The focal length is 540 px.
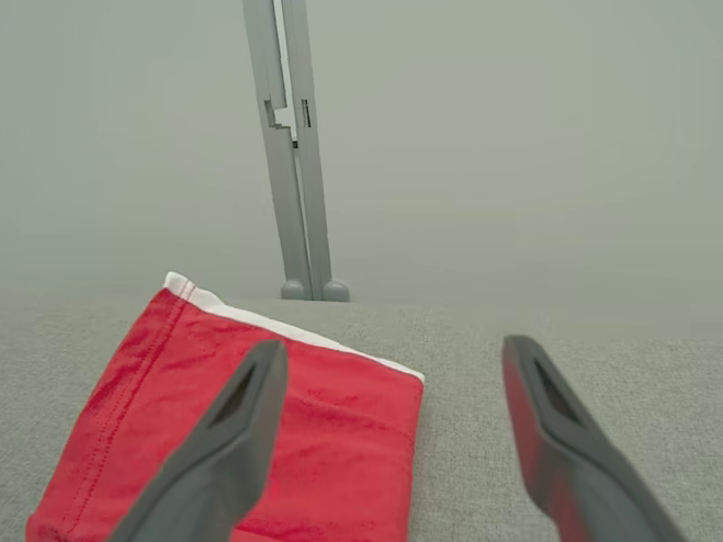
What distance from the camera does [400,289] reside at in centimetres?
82.7

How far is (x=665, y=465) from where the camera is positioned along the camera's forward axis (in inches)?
10.78

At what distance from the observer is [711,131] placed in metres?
0.66

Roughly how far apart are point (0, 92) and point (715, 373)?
37.61 inches

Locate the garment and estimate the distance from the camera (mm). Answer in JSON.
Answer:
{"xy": [341, 467], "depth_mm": 247}

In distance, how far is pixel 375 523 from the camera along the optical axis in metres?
0.22

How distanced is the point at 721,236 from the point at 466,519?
0.65 metres

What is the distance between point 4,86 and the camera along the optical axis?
807 mm

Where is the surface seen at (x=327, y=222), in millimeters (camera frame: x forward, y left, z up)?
(805, 49, 71)

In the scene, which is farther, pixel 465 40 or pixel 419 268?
pixel 419 268

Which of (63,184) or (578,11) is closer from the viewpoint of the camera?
(578,11)

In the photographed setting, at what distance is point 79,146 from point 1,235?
24.0 centimetres

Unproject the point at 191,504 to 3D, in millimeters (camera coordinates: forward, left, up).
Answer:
(70, 23, -31)

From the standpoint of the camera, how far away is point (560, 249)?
0.75 meters

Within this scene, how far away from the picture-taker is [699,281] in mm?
736

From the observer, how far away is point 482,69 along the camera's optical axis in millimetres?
681

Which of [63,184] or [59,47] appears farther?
[63,184]

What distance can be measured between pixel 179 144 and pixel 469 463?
0.67 meters
